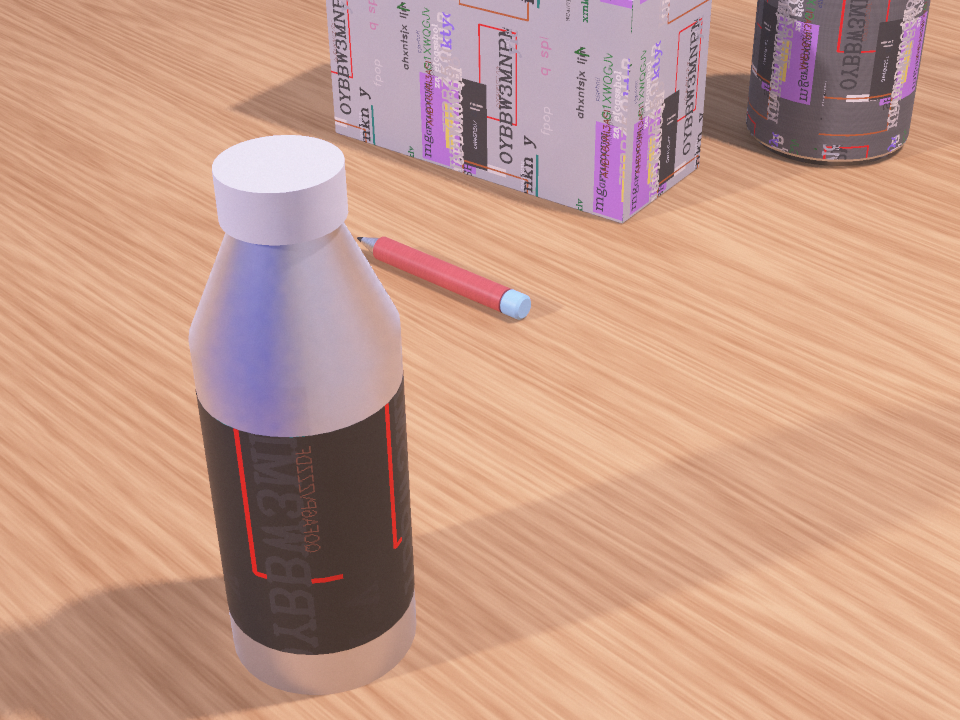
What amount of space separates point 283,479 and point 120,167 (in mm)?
351

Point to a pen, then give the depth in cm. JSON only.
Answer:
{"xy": [449, 276], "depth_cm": 55.4}

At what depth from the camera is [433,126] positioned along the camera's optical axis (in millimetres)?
642

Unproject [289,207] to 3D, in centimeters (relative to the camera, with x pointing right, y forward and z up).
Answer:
(-4.2, 31.8, 3.4)

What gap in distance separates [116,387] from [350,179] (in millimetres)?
176

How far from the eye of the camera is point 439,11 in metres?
0.609

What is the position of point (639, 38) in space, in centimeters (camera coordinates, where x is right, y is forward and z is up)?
(6.2, 56.3, 12.6)

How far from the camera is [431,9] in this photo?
0.612 m

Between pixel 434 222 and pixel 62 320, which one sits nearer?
pixel 62 320

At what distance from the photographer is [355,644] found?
0.379m

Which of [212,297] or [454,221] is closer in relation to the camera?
[212,297]

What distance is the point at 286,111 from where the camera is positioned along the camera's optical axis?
2.313 feet

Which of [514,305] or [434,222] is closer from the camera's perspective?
[514,305]

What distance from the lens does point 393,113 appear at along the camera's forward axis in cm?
65.3

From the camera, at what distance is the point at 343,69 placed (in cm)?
66.0

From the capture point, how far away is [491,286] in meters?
0.544

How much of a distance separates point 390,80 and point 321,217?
33.5cm

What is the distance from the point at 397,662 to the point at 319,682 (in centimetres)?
2.3
